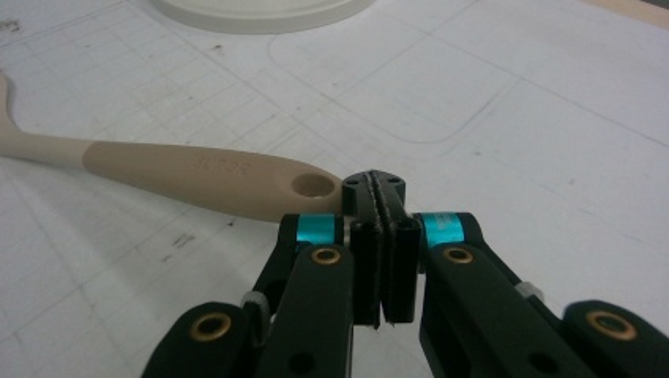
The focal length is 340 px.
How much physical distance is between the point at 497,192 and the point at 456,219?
0.303 feet

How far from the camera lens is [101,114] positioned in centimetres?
19.3

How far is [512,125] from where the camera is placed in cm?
19.2

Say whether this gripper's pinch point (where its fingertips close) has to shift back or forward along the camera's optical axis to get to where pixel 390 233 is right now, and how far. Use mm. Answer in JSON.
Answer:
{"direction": "back", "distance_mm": 33}

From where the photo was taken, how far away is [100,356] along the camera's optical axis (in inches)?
4.76

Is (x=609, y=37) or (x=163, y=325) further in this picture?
(x=609, y=37)

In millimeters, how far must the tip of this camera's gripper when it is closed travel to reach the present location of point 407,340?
54

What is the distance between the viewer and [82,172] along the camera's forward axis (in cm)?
16.8

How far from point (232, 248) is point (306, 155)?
60mm

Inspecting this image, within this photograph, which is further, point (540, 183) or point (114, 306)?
point (540, 183)

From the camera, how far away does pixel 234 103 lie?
0.199 metres

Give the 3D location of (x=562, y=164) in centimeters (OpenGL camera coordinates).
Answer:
(11.8, 1.2, -17.6)

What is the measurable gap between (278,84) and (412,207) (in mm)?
113

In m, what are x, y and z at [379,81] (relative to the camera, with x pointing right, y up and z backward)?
(0.028, 0.067, -0.212)

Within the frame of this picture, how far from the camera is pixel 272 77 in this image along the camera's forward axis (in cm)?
21.3

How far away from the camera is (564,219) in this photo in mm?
156

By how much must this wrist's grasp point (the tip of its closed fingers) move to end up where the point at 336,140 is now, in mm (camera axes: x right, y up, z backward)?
(-7, 32, -70)

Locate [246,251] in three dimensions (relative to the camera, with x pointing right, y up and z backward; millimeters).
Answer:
(-37, -27, -145)

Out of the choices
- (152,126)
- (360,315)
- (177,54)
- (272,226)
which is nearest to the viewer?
(360,315)

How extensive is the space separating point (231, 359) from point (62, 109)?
214 millimetres

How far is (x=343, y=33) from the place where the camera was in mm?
243

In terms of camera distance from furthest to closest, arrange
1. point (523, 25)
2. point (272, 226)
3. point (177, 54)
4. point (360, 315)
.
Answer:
point (523, 25), point (177, 54), point (272, 226), point (360, 315)

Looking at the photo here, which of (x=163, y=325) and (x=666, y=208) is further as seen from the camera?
(x=666, y=208)

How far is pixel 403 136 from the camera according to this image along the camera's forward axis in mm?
185

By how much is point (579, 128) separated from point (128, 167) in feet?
0.773

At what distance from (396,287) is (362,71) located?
0.552 ft

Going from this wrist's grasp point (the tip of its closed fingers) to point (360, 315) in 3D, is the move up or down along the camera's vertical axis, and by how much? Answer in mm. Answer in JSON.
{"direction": "down", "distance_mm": 24}
